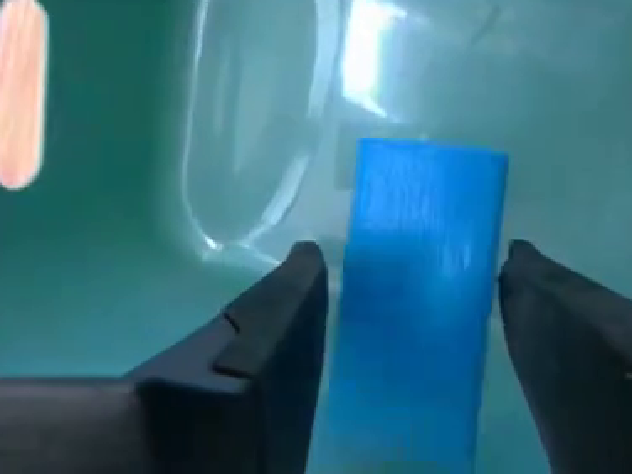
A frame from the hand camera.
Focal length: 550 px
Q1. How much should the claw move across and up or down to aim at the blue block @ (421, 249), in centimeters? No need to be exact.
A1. right by 0, then up by 1

